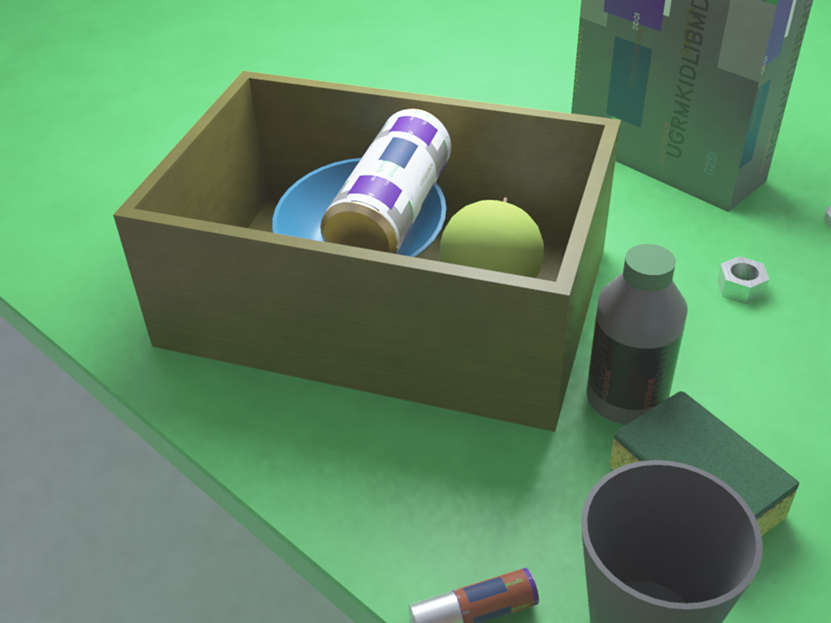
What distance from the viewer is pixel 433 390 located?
646 mm

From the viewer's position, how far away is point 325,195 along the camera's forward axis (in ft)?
2.448

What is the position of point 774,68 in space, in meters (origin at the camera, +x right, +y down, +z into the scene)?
(0.275, -0.186, 0.736)

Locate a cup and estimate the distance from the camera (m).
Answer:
[666,545], 0.528 m

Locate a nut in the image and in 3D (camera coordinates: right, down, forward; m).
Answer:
[742, 280], at (0.244, -0.023, 0.718)

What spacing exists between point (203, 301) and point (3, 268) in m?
0.228

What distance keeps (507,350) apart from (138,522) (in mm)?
1273

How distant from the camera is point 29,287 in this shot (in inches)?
30.04

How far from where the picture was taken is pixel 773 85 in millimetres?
751

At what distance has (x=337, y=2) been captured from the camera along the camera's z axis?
113.6 centimetres

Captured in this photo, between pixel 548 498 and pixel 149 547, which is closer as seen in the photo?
pixel 548 498

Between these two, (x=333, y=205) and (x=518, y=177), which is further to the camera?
(x=518, y=177)

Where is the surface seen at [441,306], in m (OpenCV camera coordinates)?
(0.016, -0.003, 0.593)

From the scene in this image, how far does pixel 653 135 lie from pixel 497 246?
284mm

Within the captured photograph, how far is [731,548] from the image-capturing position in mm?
489

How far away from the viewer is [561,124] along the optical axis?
0.703 m

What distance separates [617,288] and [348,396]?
19.9 cm

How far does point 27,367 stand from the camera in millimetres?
1995

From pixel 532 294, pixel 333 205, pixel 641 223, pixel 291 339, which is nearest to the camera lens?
pixel 532 294
